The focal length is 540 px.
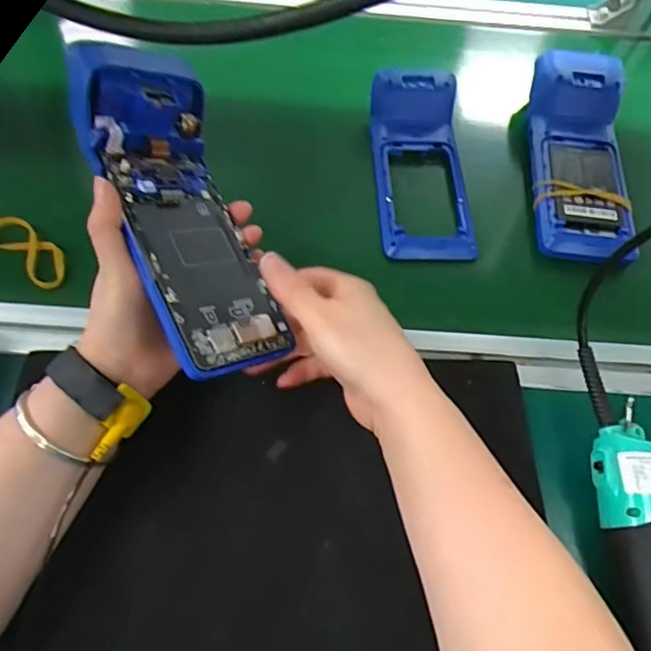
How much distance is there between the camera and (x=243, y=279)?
356 millimetres

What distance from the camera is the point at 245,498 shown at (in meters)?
0.347

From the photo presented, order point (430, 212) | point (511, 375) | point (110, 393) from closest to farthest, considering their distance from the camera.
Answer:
point (110, 393), point (511, 375), point (430, 212)

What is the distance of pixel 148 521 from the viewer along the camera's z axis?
32.8 centimetres

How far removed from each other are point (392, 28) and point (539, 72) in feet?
0.578

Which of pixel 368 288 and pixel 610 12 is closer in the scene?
pixel 368 288

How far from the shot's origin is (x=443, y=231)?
47.1 centimetres

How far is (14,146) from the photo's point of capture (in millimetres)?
638

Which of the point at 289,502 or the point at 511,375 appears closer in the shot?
the point at 289,502

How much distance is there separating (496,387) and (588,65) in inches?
13.17

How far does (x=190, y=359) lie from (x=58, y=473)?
0.095 m

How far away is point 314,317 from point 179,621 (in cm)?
19.1

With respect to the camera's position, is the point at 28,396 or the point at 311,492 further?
the point at 311,492

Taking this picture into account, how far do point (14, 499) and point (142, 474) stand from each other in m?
0.072

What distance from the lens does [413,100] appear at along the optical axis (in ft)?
1.669

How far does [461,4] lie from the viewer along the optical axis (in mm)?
630

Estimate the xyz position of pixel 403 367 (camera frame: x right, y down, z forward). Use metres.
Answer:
(0.042, 0.023, 0.292)

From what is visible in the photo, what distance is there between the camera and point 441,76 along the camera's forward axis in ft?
1.670

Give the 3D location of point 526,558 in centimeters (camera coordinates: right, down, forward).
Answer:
(9.5, 11.0, 25.4)

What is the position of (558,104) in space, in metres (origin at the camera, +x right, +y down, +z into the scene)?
(0.223, -0.211, 0.514)

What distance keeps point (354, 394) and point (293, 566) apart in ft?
0.387

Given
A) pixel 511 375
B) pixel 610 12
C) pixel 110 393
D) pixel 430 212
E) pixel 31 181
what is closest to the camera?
pixel 110 393

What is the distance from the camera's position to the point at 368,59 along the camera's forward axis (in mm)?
596
